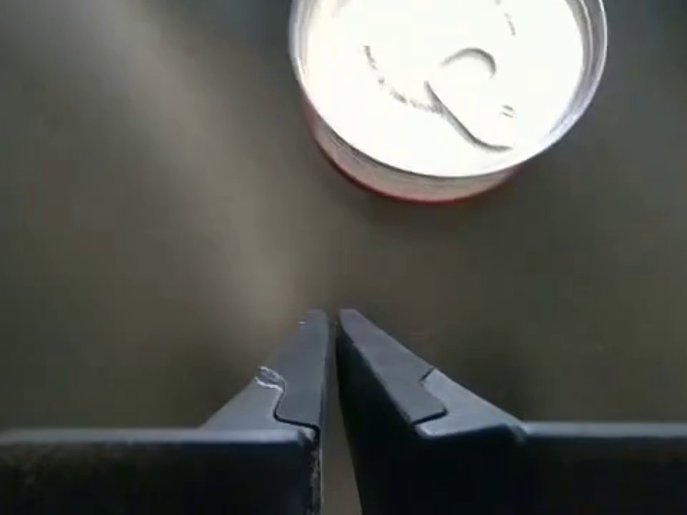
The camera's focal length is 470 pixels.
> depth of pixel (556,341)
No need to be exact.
15 centimetres
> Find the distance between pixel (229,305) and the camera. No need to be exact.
15 centimetres
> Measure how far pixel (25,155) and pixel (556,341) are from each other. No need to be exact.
19 centimetres
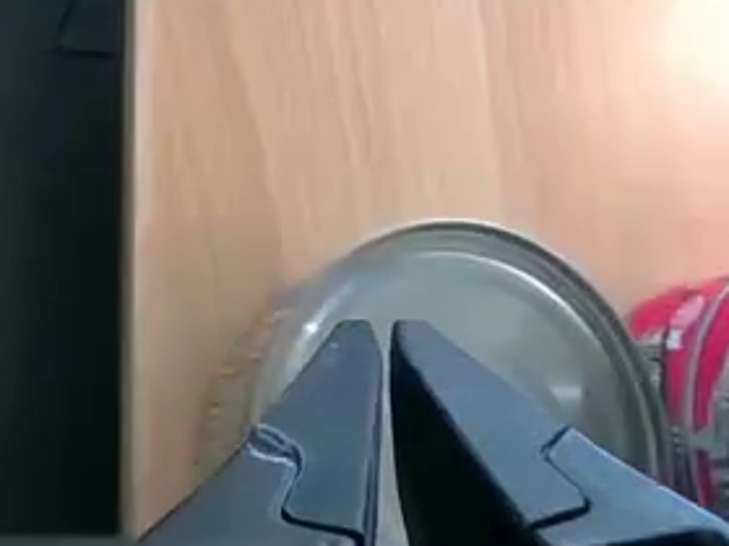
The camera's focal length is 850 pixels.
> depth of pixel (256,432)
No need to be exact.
7 centimetres
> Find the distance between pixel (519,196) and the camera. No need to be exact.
21 centimetres
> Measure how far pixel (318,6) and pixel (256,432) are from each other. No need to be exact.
15 centimetres
